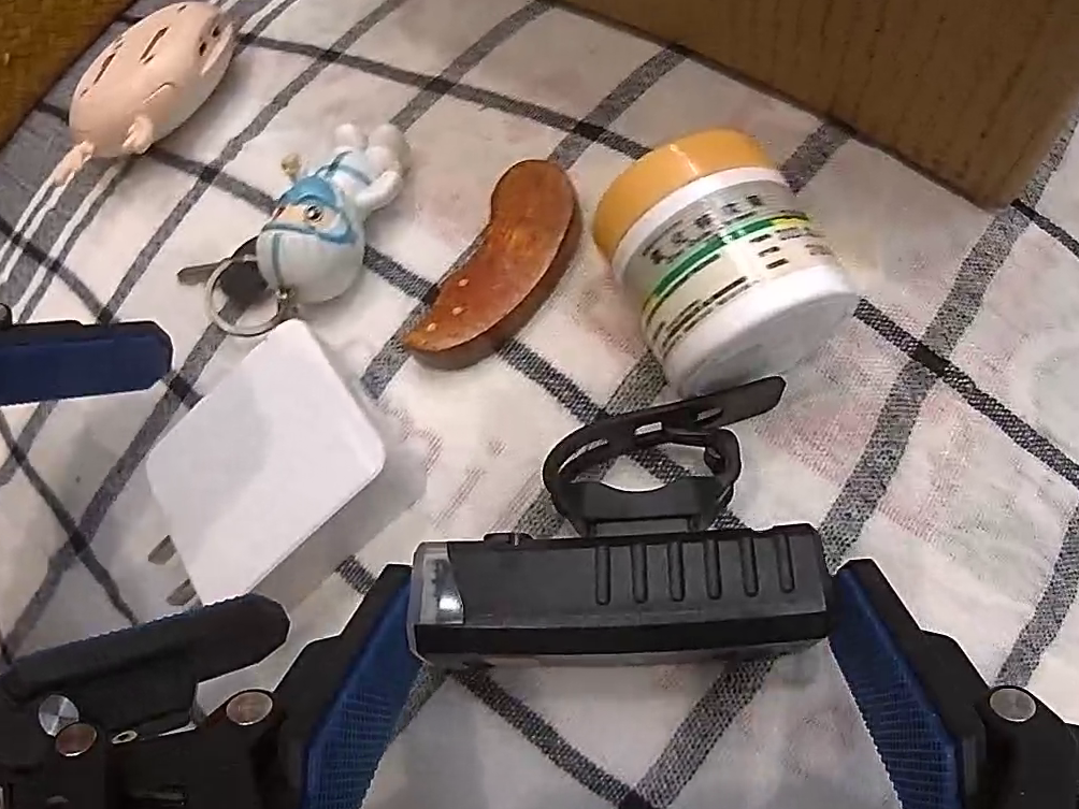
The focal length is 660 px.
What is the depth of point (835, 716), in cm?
11.7
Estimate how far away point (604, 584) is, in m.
0.10
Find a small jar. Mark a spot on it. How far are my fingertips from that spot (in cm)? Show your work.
Where the fingertips would meet: at (631, 580), depth ≈ 12.9 cm
Small jar: at (737, 286), depth ≈ 10.6 cm
Ahead = object depth - fingertip depth = 10.6 - 12.9 = -2.3 cm
Right of the fingertips ≈ 1.7 cm
Down from the fingertips ≈ -5.5 cm
Distance = √(ahead² + right² + down²) = √((-2.3)² + 1.7² + (-5.5)²) = 6.2 cm
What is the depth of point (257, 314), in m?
0.16
